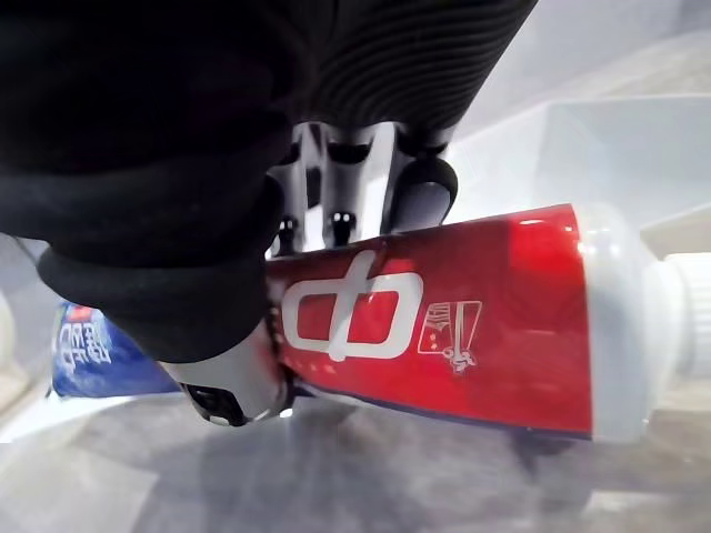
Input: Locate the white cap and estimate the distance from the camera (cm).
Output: (694, 317), 6.0 cm
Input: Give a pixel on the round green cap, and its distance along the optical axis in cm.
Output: Not in frame.
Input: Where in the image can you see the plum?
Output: Can't see any plum.
